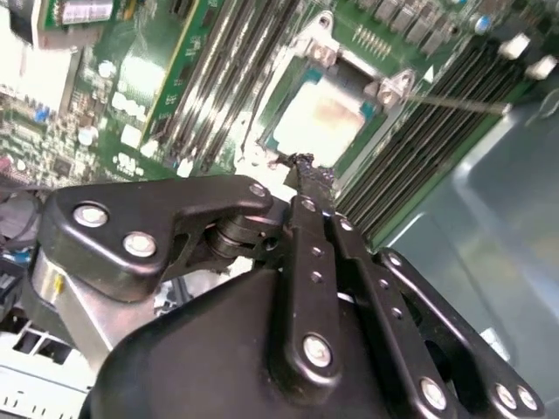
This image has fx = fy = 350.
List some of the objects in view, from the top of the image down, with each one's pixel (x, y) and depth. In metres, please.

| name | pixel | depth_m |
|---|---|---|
| metal retention bracket | [316, 42] | 0.182 |
| green circuit board | [128, 85] | 0.201 |
| green expansion card | [98, 90] | 0.203 |
| silver processor chip | [323, 119] | 0.200 |

